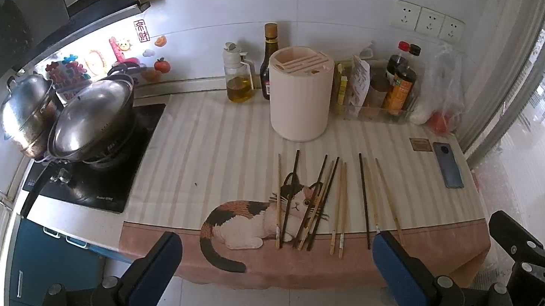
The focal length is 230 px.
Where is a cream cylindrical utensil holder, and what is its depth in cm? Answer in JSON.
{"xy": [299, 93], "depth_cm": 45.1}
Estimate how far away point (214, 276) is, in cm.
43.6
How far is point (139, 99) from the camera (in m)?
0.701
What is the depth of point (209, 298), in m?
0.996
